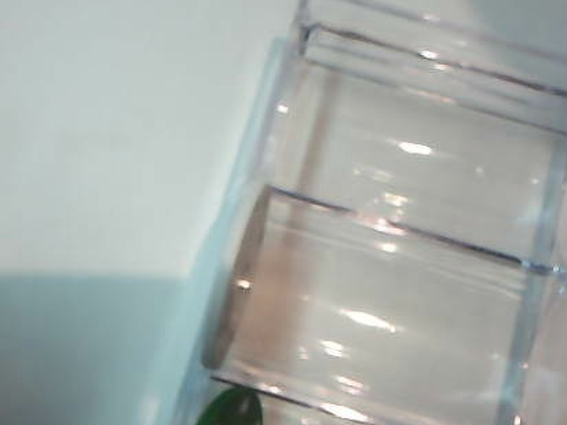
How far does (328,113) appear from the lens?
154 mm

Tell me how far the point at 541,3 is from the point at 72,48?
118 mm

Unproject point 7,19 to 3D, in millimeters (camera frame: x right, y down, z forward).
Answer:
(-67, -47, 153)

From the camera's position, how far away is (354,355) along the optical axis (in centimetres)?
14.1

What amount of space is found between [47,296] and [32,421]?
0.090 ft

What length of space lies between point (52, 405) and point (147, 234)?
0.043 meters

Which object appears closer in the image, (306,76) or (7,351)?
(7,351)

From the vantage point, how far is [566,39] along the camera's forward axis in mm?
164

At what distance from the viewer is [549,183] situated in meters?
0.155

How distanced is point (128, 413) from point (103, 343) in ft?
0.054

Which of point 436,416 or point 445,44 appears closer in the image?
point 436,416

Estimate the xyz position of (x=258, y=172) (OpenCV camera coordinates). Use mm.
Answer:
(-6, -9, 149)

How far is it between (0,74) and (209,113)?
5.1cm

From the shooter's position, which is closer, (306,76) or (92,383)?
(92,383)

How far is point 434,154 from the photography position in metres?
0.154

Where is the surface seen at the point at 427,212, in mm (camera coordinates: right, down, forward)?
(34, 0, 151)

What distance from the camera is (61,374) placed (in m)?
0.135

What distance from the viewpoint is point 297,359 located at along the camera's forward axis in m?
0.140

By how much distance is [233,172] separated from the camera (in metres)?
0.149

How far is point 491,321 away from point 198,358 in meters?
0.068

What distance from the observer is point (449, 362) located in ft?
0.468
